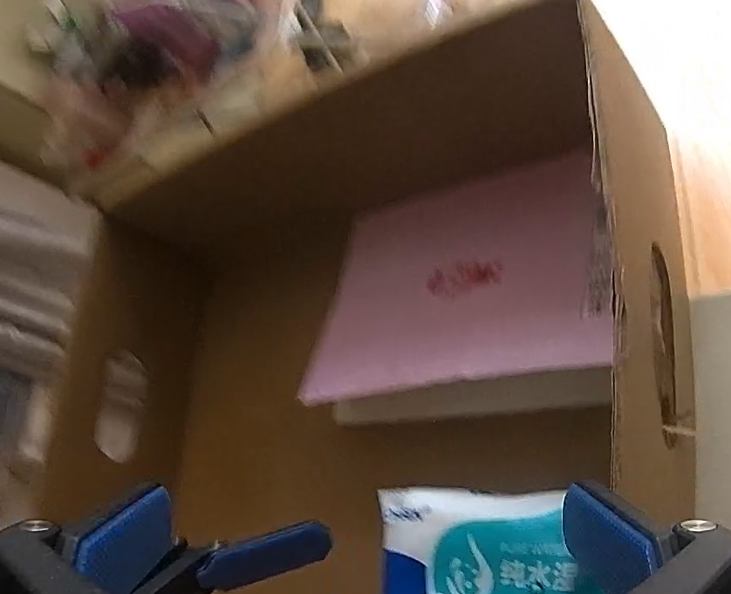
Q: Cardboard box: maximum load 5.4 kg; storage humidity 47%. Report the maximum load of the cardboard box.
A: 5.4 kg
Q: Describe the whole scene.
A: An open cardboard box holds a flat pink item with red markings and a white, teal and blue packet with Chinese writing. Blue-padded gripper fingers reach in from the bottom of the view. Behind the box is a blurry jumble of assorted items, and the upper right is brightly lit.
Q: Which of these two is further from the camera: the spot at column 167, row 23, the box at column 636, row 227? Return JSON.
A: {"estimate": "spot at column 167, row 23"}
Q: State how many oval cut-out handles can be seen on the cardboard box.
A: Two.
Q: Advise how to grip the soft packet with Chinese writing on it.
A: Pinch it gently, without puncturing it.
